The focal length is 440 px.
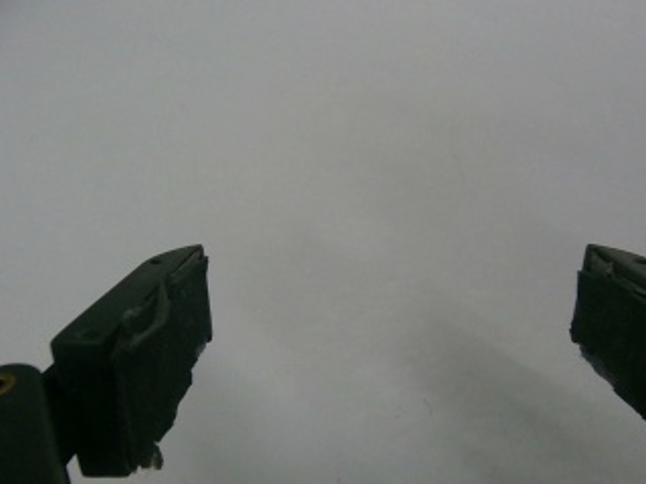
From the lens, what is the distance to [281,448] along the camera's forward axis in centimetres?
14.0

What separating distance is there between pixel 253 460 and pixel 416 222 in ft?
0.326

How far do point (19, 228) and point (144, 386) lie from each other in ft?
0.597

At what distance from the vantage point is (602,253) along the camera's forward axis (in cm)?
8.3

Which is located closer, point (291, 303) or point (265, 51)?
point (291, 303)

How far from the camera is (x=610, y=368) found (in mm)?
79

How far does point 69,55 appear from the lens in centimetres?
26.8

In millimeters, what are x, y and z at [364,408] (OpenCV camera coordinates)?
(13, 53, 140)

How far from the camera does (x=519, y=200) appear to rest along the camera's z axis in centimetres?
15.9

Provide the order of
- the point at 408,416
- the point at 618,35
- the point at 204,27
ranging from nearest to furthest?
the point at 408,416 → the point at 618,35 → the point at 204,27

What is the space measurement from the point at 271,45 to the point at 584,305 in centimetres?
20.5

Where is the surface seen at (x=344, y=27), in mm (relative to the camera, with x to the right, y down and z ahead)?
(11, -112, 228)

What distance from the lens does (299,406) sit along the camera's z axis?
0.475 ft

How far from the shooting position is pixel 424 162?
0.580 ft

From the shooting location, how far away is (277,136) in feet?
0.662

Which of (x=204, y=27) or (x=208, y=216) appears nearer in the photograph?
(x=208, y=216)

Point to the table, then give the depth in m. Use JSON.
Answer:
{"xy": [380, 122], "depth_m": 0.192}

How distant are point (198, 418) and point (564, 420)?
116mm
